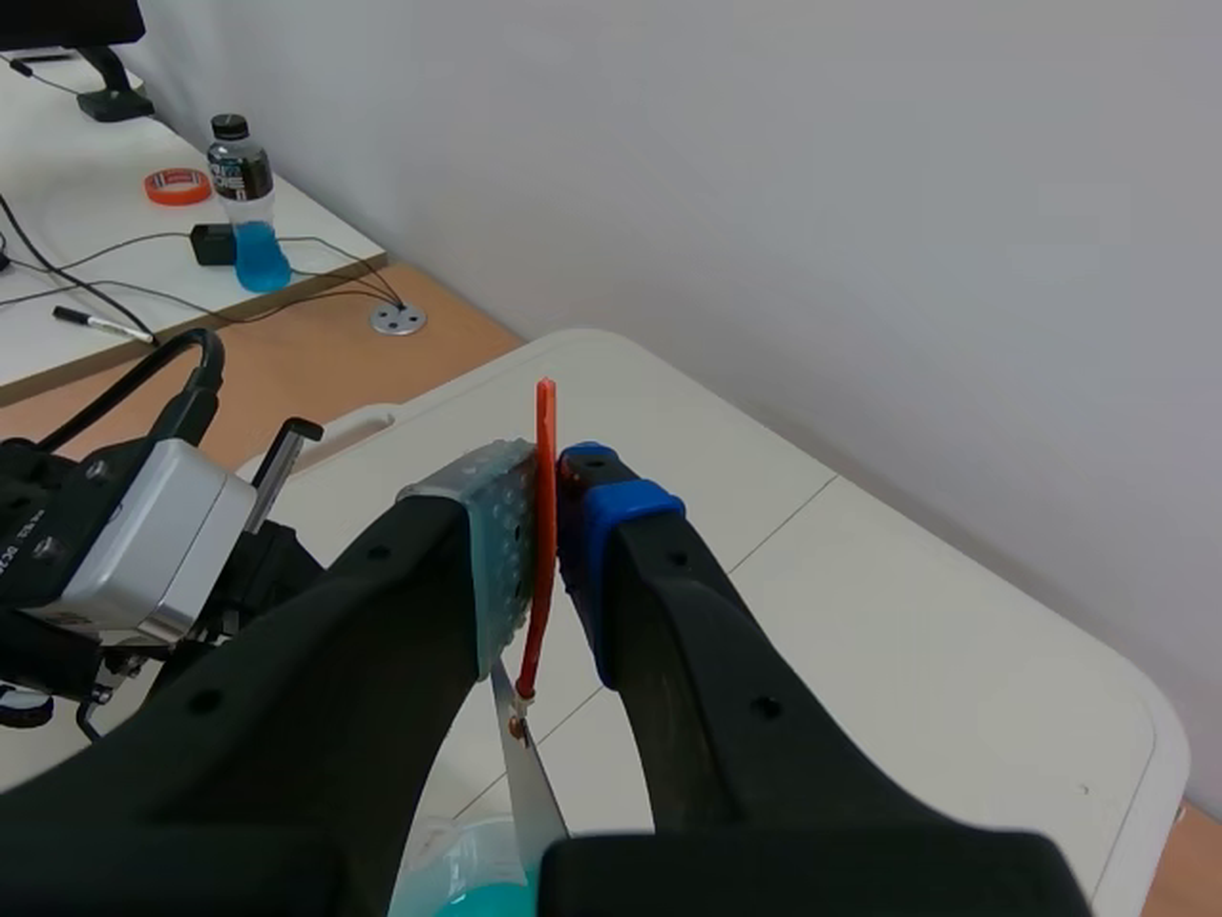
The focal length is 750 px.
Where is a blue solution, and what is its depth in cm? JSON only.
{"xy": [264, 272], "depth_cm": 99.8}
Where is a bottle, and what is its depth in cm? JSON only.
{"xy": [239, 163], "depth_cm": 88.0}
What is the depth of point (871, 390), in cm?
68.3
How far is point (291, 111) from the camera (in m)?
1.13
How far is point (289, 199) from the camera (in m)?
1.17
